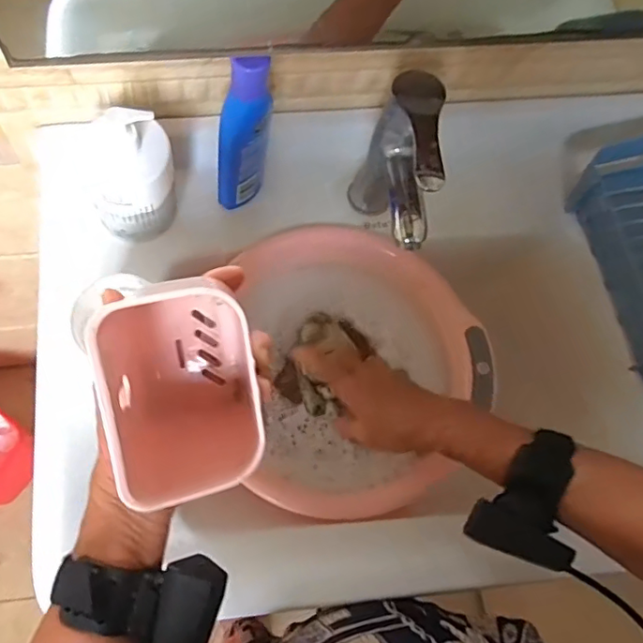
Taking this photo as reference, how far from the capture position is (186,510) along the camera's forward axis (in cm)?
48.8

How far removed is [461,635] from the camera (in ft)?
1.40

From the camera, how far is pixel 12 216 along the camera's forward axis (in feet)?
2.26

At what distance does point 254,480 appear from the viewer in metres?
0.53

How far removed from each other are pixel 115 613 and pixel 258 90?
0.40 meters

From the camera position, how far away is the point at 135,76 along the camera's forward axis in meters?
0.52

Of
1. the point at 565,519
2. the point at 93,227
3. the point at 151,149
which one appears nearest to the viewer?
the point at 565,519

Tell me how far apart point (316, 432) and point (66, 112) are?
420mm

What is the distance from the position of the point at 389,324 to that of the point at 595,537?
272 mm

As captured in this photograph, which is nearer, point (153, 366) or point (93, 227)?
point (153, 366)

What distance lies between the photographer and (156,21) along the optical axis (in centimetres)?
68.5

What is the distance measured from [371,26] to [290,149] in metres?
0.16

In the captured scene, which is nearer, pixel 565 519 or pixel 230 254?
pixel 565 519

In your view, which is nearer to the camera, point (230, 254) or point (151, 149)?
point (151, 149)

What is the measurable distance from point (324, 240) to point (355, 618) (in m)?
0.37

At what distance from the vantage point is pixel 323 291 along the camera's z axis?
62.0cm

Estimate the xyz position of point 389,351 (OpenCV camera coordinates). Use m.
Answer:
(0.066, 0.033, 0.616)

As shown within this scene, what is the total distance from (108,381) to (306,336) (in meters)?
0.37

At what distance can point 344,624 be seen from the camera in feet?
1.47

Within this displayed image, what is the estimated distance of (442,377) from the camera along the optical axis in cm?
60.4

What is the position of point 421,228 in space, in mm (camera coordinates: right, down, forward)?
(83, -84, 519)

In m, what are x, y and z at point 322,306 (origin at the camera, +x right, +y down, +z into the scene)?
(-0.005, -0.017, 0.622)

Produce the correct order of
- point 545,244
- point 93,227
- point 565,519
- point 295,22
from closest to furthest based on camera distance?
point 565,519 → point 93,227 → point 545,244 → point 295,22
